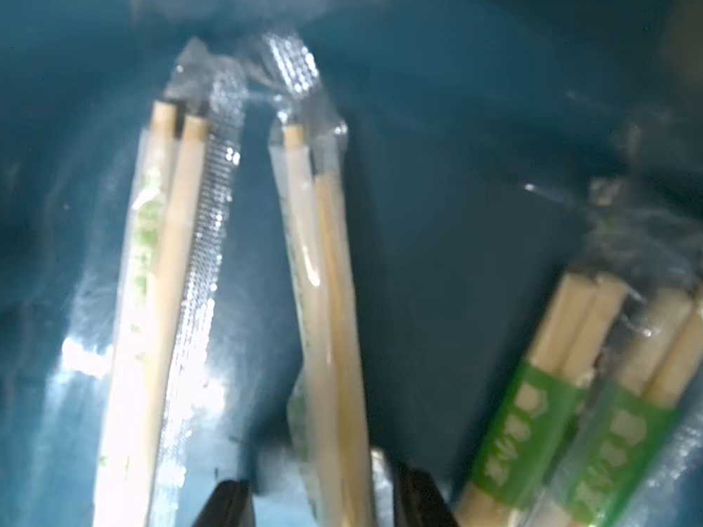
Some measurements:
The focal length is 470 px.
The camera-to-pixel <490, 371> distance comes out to 10 centimetres.
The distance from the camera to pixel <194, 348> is 10 centimetres.
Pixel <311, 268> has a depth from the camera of 9 centimetres.
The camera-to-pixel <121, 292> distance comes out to 10 centimetres.
